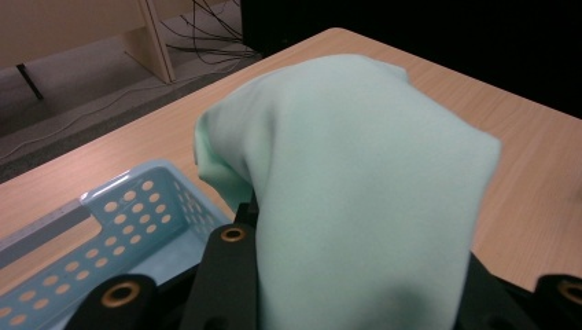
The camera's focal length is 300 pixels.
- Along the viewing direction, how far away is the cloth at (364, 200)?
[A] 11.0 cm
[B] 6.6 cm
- [B] 6.6 cm
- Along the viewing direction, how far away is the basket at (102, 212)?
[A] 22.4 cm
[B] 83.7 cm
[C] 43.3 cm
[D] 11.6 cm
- [A] 22.4 cm
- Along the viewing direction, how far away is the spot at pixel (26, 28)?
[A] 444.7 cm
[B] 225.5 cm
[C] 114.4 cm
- [C] 114.4 cm
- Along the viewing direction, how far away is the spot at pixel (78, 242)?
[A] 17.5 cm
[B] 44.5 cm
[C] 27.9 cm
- [C] 27.9 cm
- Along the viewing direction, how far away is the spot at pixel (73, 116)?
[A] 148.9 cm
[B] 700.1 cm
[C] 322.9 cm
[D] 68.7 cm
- [A] 148.9 cm
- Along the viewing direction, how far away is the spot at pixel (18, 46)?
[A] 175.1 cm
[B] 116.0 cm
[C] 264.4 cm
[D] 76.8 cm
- [B] 116.0 cm
